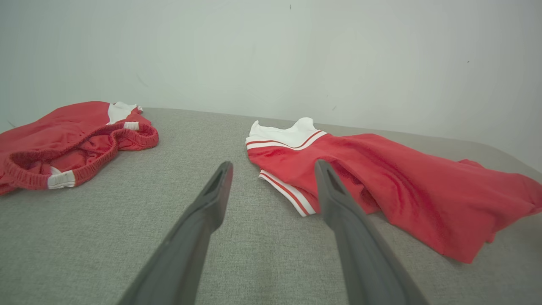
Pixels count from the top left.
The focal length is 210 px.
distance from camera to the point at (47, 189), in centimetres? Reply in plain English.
Estimated at 22.7 cm.
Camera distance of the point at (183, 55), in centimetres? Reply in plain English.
Approximately 56.6 cm.
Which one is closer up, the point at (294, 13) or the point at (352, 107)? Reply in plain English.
It looks like the point at (294, 13) is nearer.
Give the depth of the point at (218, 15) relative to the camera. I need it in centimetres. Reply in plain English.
Close to 52.2 cm.
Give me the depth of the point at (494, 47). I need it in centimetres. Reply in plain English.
Roughly 57.5 cm from the viewpoint.
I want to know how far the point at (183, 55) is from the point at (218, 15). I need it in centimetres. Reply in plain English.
About 14.4 cm apart.
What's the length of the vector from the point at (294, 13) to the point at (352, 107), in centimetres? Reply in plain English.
Straight line: 32.1 cm.
